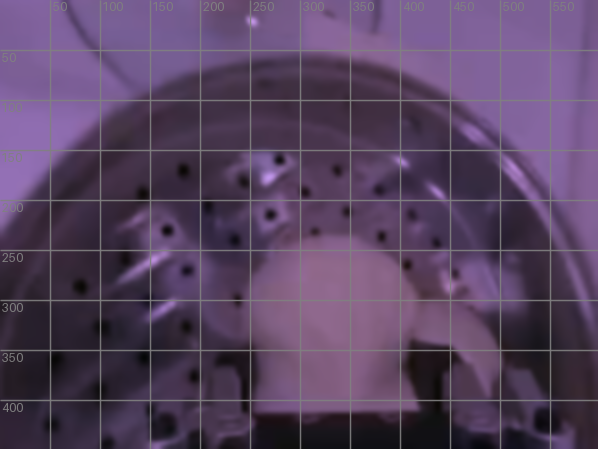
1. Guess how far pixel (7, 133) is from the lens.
16.9in
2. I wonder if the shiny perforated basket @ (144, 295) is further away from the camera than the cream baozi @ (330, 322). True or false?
true
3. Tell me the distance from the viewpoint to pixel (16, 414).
9.9in
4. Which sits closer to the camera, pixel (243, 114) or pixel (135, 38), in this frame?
pixel (243, 114)
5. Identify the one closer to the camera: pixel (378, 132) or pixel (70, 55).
pixel (378, 132)
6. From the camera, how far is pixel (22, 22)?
17.6in
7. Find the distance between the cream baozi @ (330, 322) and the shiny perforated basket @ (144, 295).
5.1in
